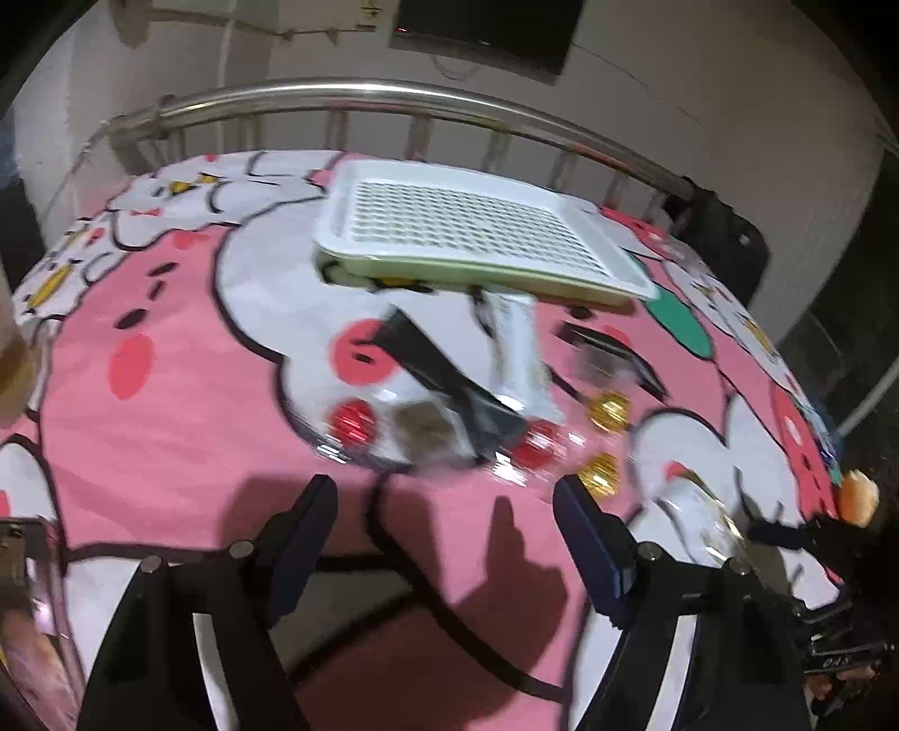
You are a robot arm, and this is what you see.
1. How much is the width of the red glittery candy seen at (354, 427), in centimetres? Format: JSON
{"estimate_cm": 2.1}
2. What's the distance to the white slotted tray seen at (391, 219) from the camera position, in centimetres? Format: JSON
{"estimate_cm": 30.0}
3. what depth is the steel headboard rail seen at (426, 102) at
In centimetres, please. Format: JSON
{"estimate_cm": 39.4}
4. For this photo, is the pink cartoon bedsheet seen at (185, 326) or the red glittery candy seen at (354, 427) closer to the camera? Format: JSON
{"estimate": "red glittery candy"}
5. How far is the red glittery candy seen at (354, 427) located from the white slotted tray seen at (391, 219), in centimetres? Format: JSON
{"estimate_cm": 23.3}
